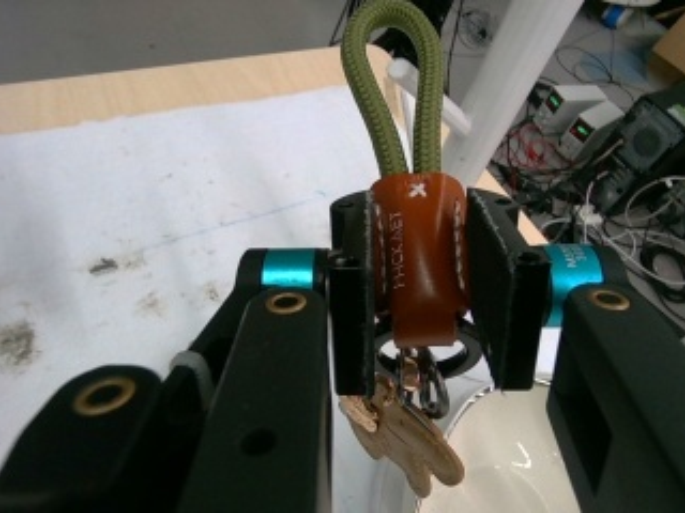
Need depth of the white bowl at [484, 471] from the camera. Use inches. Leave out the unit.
9.7
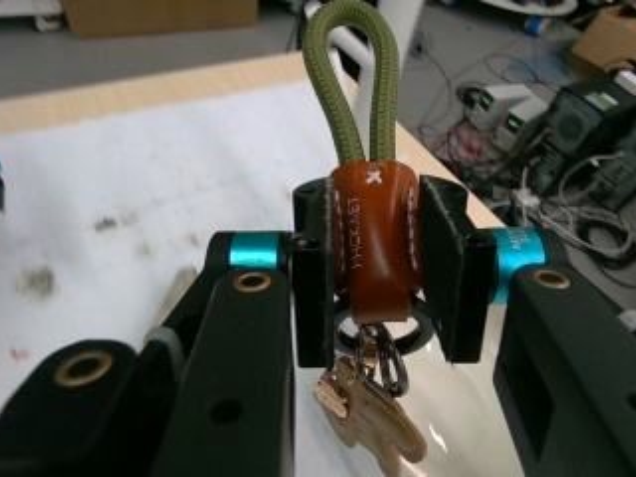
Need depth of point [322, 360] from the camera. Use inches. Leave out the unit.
3.6
